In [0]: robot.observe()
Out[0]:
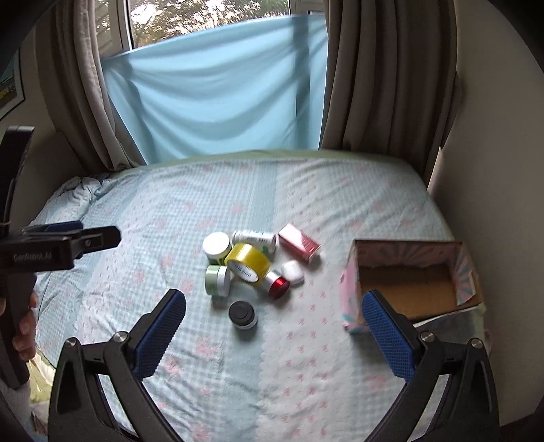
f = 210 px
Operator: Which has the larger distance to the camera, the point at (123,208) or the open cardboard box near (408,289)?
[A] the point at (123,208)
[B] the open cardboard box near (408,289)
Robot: [A] the point at (123,208)
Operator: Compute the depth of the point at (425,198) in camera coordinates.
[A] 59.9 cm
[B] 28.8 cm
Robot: [A] 59.9 cm
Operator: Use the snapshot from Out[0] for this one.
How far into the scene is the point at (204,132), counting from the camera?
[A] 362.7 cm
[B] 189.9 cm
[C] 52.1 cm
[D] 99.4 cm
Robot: [D] 99.4 cm
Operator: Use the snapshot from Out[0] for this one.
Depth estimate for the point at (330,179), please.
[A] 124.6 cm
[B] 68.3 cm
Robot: [B] 68.3 cm
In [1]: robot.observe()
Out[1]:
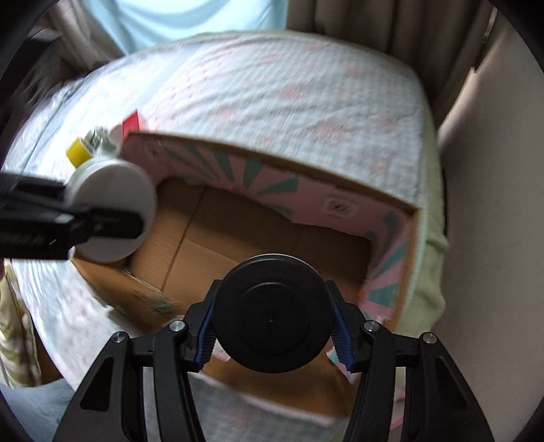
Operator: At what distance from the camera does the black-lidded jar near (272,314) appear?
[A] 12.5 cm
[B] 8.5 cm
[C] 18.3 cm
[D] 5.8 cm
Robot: [B] 8.5 cm
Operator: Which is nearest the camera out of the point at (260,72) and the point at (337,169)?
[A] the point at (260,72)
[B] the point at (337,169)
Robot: [B] the point at (337,169)
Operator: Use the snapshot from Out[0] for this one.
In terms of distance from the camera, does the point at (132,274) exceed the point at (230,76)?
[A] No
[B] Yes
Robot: [A] No
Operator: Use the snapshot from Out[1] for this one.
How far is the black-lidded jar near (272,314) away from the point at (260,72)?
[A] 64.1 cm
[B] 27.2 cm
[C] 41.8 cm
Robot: [C] 41.8 cm
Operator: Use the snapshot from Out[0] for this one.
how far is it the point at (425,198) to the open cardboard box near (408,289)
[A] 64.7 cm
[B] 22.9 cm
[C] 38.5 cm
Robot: [C] 38.5 cm
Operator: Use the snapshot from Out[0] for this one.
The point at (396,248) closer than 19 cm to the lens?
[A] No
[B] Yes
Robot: [A] No
